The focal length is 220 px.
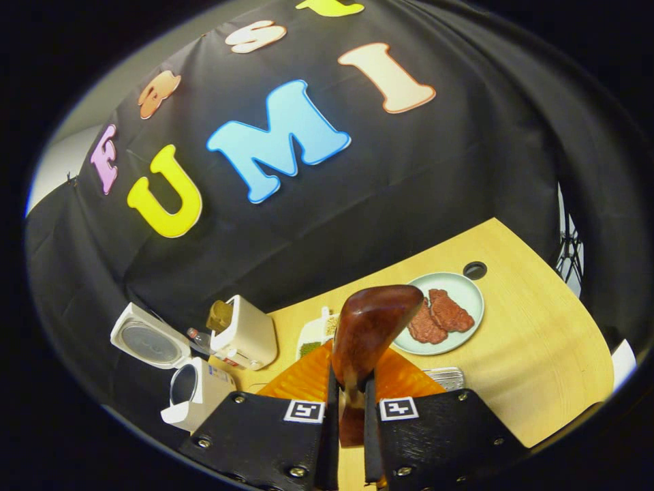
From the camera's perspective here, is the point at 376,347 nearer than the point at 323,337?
Yes

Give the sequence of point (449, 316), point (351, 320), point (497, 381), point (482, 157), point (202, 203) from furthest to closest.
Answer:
point (202, 203), point (482, 157), point (449, 316), point (497, 381), point (351, 320)

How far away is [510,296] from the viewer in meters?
0.28

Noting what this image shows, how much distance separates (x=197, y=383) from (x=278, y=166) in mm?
684

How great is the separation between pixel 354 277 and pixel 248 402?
2.213 ft

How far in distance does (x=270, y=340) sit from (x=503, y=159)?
35.12 inches

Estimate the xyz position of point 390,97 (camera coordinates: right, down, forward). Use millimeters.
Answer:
(157, -454, 442)

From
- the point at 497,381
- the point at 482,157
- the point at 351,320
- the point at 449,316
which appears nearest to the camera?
the point at 351,320

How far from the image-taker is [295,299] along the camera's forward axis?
0.78 meters

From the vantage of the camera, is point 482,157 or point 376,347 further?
point 482,157

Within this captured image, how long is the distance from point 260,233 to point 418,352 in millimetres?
563

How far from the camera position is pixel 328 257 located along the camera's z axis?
69.1cm

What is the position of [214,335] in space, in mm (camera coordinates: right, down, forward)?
(-306, 267, 482)

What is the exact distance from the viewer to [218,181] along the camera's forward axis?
580 mm

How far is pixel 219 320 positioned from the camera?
1.610ft

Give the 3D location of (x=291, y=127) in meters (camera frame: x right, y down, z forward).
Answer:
(-0.106, -0.366, 0.513)

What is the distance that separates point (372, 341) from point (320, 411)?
39 mm

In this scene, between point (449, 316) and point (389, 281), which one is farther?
point (389, 281)

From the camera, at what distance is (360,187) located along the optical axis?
22.88 inches

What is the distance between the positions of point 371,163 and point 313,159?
0.525 feet

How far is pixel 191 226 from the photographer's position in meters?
0.63

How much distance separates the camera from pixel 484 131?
16.48 inches

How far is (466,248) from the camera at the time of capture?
446 millimetres
